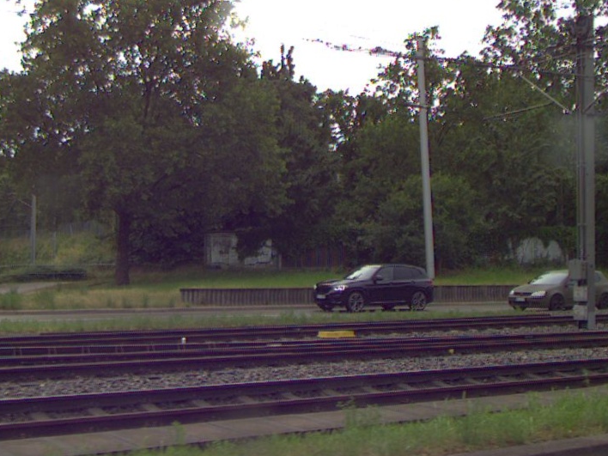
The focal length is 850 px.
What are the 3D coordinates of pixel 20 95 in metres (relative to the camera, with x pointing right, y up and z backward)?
(-12.19, 5.49, -35.22)

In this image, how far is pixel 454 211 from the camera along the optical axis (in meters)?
43.5

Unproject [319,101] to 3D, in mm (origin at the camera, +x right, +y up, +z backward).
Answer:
(963, 8618, -61160)

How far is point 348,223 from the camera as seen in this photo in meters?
45.2

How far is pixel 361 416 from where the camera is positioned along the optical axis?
7184mm

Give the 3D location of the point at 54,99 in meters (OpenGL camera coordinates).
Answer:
(-13.18, 6.55, -43.44)

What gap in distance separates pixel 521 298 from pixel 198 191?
16.3 metres

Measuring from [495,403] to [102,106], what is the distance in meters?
36.0

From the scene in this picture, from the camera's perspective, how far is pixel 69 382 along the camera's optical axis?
1038cm

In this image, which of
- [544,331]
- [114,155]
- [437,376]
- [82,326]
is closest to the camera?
[437,376]

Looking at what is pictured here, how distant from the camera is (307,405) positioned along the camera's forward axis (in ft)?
29.7

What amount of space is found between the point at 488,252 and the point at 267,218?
472 inches

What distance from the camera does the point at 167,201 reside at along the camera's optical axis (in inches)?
1597

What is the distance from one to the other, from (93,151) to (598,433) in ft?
96.3

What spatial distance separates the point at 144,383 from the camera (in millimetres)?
9557

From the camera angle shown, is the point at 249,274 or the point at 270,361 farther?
the point at 249,274

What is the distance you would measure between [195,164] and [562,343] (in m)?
23.5

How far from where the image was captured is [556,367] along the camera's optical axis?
13.6 metres

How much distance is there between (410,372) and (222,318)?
9.55 metres

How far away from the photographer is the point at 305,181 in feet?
143

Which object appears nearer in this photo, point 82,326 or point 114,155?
point 82,326

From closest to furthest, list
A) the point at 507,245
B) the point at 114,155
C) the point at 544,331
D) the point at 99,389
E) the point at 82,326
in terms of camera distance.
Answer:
the point at 99,389, the point at 82,326, the point at 544,331, the point at 114,155, the point at 507,245

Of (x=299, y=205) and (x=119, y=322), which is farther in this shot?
(x=299, y=205)
